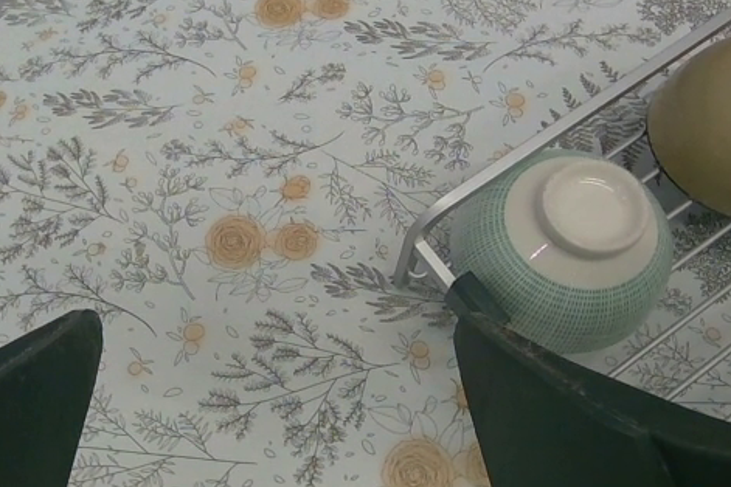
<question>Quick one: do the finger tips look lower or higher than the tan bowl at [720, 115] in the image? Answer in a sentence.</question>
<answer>The finger tips are lower in the image.</answer>
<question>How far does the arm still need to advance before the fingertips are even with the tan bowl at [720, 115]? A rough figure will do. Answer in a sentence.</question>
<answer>Along where the gripper points, the separation between its tips and the tan bowl at [720, 115] is 17 cm.</answer>
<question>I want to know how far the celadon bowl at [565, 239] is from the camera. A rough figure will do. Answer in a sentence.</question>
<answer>The camera is separated from the celadon bowl at [565, 239] by 27 cm.</answer>
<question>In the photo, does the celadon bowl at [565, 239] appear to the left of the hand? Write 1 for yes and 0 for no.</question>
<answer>0</answer>
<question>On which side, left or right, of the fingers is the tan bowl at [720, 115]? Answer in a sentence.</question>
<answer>To grasp the tan bowl at [720, 115], the jaws have to slide right.</answer>
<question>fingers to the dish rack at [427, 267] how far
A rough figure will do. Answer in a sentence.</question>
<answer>Right now, the dish rack is 18 cm from the gripper tips.</answer>
